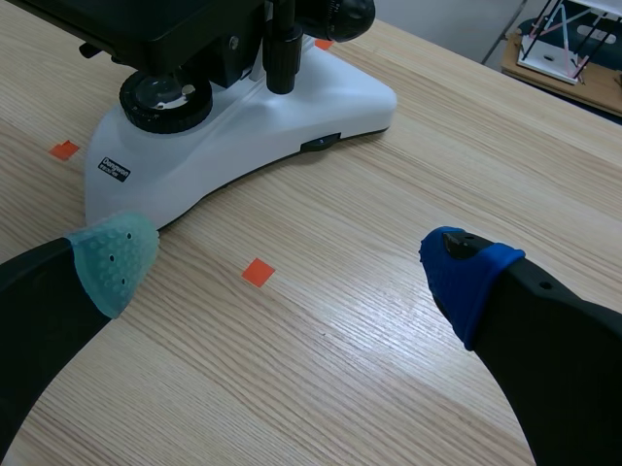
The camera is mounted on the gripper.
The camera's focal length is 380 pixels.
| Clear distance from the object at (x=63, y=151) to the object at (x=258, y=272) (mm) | 196 millimetres |
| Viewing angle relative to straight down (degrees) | 31 deg |
